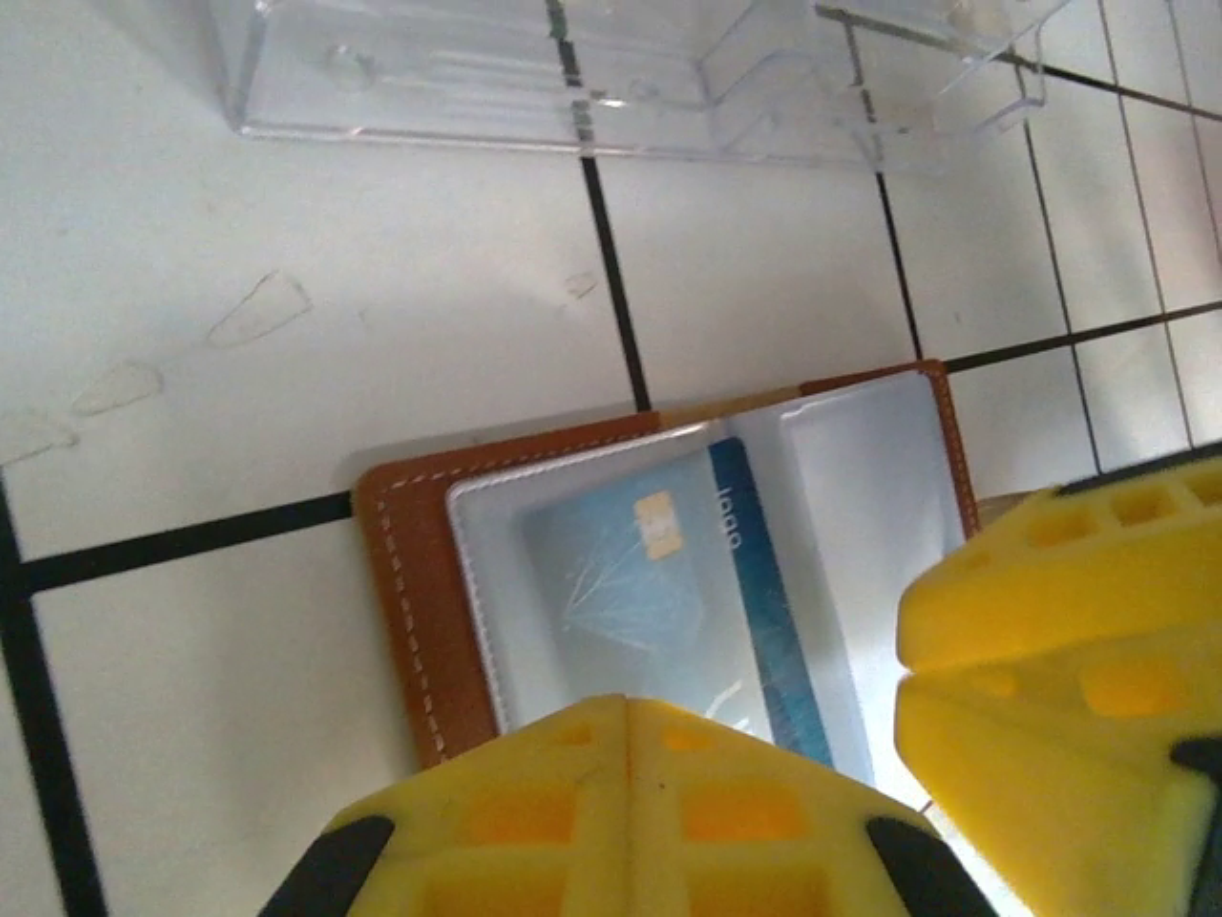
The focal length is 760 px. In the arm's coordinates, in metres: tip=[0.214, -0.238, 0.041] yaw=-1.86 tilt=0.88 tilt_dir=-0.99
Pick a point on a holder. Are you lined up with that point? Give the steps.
Holder: at (573, 75)
Going straight down, the gripper lands at: (515, 712)
Gap right in the picture ≈ 0.013 m
Gap up in the picture ≈ 0.114 m
Picture right, in the arm's axes = (cos(yaw), sin(yaw)) = (cos(-1.86), sin(-1.86)) = (-0.285, -0.958)
Picture up, in the arm's axes = (-sin(yaw), cos(yaw)) = (0.958, -0.285)
Move = gap right * picture right + gap up * picture up = 0.013 * (-0.285, -0.958) + 0.114 * (0.958, -0.285) = (0.106, -0.045) m
Target = tip + move = (0.214, -0.238) + (0.106, -0.045) = (0.320, -0.283) m
Length of the move = sqrt(0.106^2 + (-0.045)^2) = 0.115 m
Lined up (within 0.02 m)? 0.115 >= 0.02, so no
